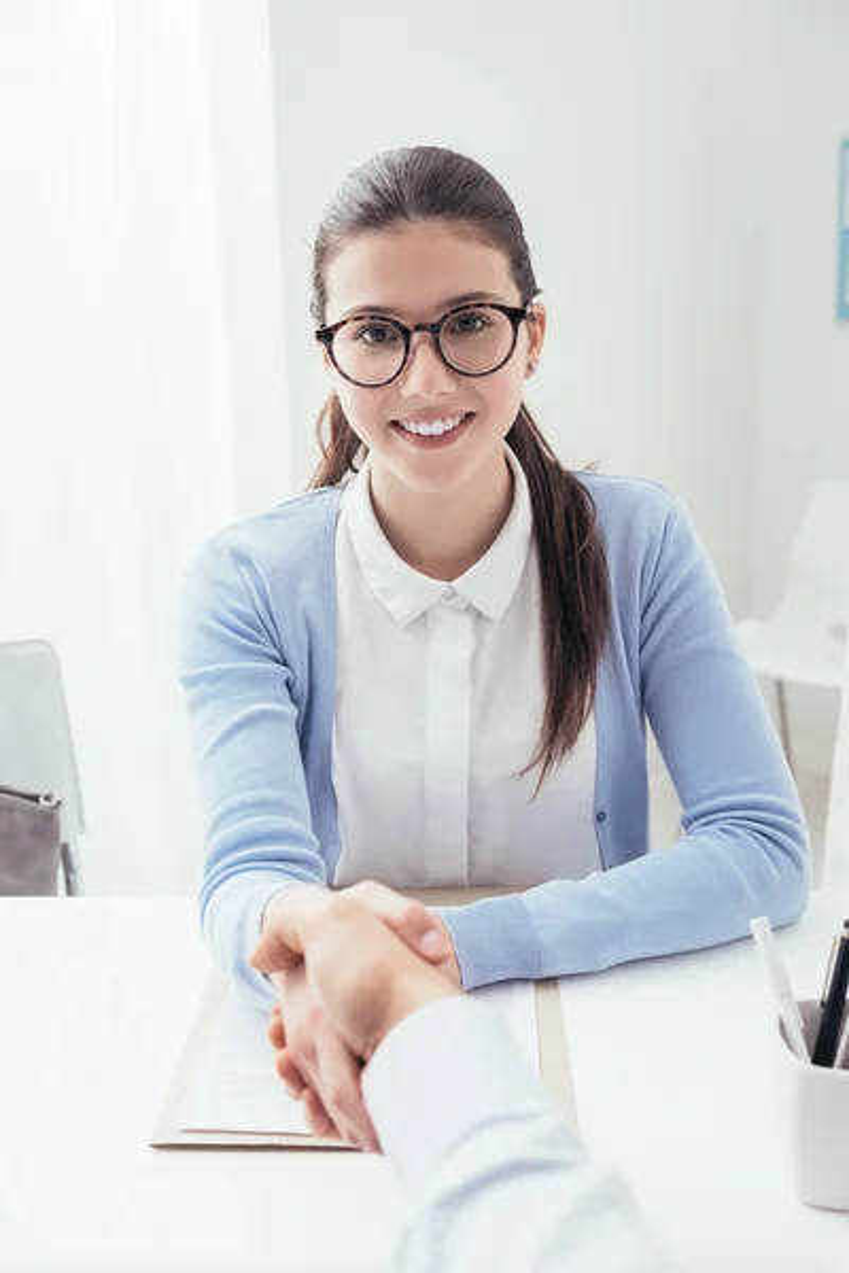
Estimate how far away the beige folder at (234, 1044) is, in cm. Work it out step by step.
Edge pixels: (150, 1143), (574, 1089)
Real span parallel to the image plane: about 28.1 cm
Span in pixels = sqrt((574 - 150)^2 + (1143 - 1089)^2) = 427 px
Focal length: about 1350 px
Distance from the camera = focal length * real span / span in pixels = 1350 * 28.1 / 427 = 88.8 cm
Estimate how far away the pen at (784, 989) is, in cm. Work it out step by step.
Edge pixels: (757, 918), (805, 1063)
Real span parallel to the image plane: about 9.1 cm
Span in pixels = sqrt((805 - 757)^2 + (1063 - 918)^2) = 153 px
Distance from the camera = focal length * real span / span in pixels = 1350 * 9.1 / 153 = 80.3 cm
